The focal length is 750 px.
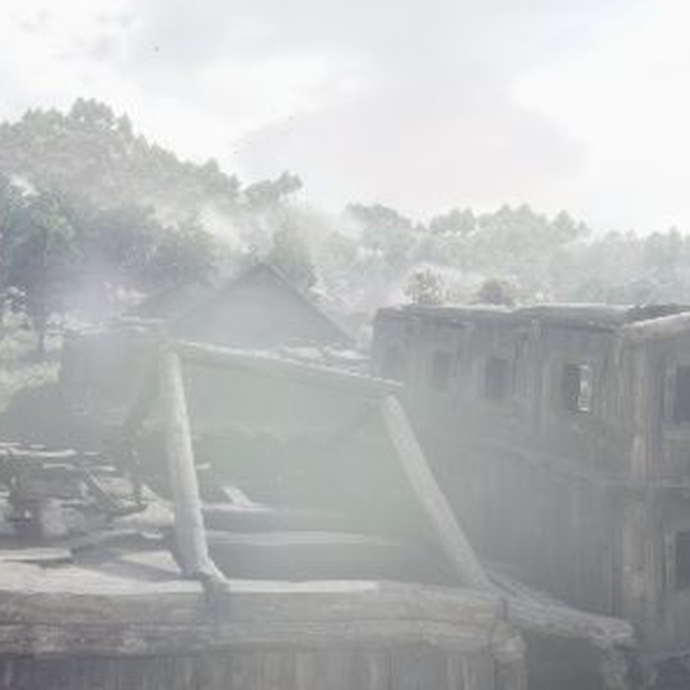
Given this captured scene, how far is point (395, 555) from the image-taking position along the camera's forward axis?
46.6 feet

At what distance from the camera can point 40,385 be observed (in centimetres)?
3774

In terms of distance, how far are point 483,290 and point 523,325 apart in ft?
60.8

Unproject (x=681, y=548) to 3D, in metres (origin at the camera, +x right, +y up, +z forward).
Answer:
(6.14, -3.74, 15.96)

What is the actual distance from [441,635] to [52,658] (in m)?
5.61

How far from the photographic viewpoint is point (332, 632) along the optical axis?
11.2 metres

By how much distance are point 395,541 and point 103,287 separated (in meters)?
61.4

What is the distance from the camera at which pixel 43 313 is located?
42337 mm

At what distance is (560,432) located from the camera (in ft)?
51.1

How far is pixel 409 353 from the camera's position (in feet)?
67.4

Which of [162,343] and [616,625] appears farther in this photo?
[162,343]

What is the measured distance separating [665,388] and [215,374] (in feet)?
53.1

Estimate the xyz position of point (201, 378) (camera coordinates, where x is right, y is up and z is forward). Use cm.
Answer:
(-573, -129, 2890)

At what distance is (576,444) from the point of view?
15.2 metres

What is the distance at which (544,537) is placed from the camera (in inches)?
622

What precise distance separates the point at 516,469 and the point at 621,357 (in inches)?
137

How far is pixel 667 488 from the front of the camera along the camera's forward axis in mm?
14189

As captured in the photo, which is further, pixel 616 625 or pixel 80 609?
pixel 616 625

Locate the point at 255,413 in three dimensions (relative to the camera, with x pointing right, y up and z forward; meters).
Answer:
(-3.44, -2.46, 27.51)

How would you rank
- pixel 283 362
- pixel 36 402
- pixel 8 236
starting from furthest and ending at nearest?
pixel 8 236
pixel 36 402
pixel 283 362

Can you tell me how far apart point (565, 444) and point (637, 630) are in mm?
3247

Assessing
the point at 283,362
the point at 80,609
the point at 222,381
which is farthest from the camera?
the point at 222,381
